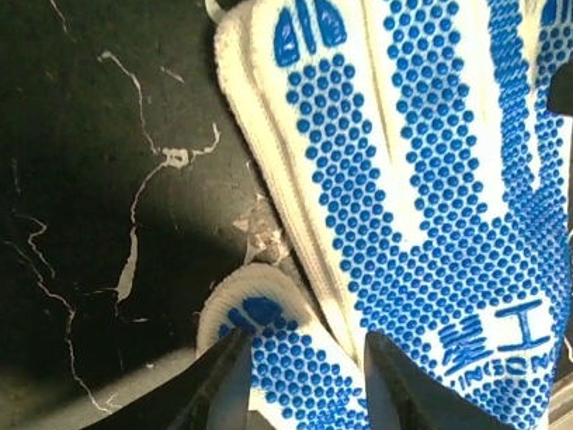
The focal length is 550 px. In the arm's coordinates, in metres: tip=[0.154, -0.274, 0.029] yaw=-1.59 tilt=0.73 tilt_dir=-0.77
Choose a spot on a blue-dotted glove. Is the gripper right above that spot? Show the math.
Blue-dotted glove: at (386, 75)
Spot straight below the gripper: (289, 328)
Error right in the image ≈ 0.028 m
Error up in the image ≈ 0.069 m
Image right, in the arm's axes = (cos(yaw), sin(yaw)) = (cos(-1.59), sin(-1.59)) = (-0.019, -1.000)
Image up, in the arm's axes = (-sin(yaw), cos(yaw)) = (1.000, -0.019)
Move = error right × image right + error up × image up = 0.028 × (-0.019, -1.000) + 0.069 × (1.000, -0.019) = (0.068, -0.029) m
New position = tip + move = (0.154, -0.274) + (0.068, -0.029) = (0.222, -0.303) m
Distance to move = √(0.068² + (-0.029)²) = 0.074 m
Lined up (within 0.02 m)? 0.074 ≥ 0.02, so no
